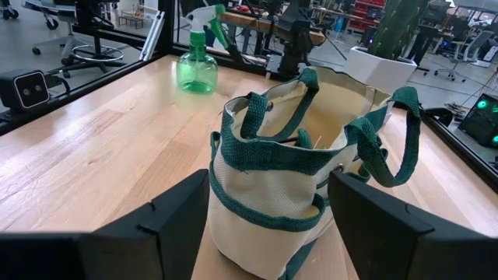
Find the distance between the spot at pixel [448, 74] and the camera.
461.0 centimetres

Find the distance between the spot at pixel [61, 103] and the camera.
39.5 centimetres

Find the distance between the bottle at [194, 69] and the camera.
51.1 centimetres

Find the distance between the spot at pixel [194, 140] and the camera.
37.8 centimetres

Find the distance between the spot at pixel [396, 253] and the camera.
6.5 centimetres

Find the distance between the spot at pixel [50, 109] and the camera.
37.7 centimetres

